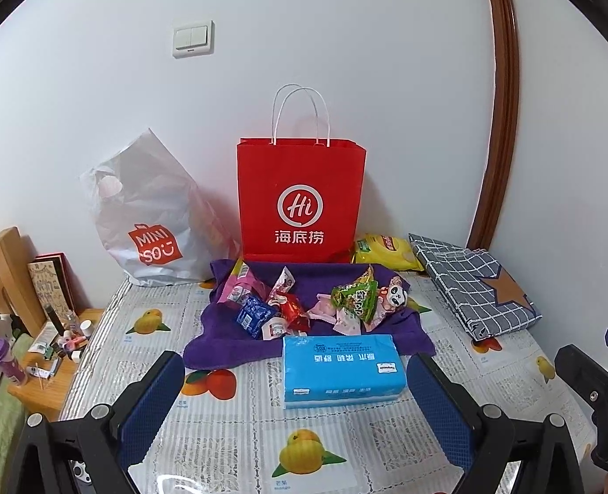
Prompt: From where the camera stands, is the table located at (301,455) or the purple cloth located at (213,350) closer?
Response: table

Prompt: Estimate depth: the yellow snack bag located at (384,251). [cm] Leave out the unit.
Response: 60.2

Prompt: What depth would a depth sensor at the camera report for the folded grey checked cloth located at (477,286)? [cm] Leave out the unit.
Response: 53.8

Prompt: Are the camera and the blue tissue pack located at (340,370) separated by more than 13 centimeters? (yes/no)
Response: Yes.

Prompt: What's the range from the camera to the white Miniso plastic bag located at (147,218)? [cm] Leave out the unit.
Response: 40.4

